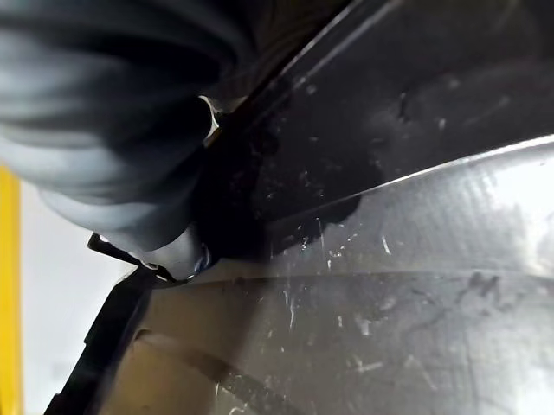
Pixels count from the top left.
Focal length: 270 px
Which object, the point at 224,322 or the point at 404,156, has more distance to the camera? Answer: the point at 224,322
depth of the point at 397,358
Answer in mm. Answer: It's about 76 millimeters away.
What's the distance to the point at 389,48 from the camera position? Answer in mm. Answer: I'd estimate 84 millimeters.
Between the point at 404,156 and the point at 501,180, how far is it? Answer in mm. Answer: My estimate is 27 millimeters.
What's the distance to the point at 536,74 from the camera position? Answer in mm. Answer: 68 millimeters.
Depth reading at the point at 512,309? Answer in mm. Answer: The point at 512,309 sits about 66 millimeters away.
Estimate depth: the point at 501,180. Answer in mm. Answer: That's 79 millimeters.
